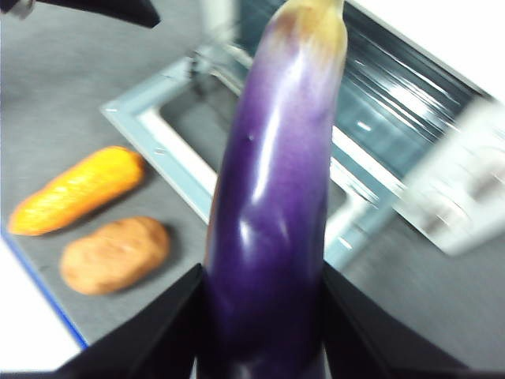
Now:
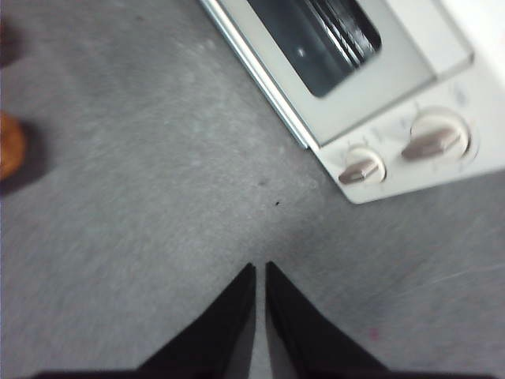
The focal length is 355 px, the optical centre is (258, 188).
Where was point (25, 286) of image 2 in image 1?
hidden
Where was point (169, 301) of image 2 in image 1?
hidden
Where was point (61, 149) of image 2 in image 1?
[195, 240]
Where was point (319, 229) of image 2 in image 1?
[422, 285]
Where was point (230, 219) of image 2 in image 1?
hidden
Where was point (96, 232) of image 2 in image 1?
hidden
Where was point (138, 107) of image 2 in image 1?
hidden
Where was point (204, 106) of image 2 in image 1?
hidden
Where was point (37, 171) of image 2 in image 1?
[180, 259]
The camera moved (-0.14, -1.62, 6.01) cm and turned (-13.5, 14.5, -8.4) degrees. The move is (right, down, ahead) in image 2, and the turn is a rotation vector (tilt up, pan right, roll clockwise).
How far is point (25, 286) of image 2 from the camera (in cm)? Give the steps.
Match in image 1: hidden, so can't triangulate
Depth ~ 26.0 cm
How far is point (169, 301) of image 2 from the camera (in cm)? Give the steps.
Match in image 1: hidden, so can't triangulate
Depth ~ 29.1 cm
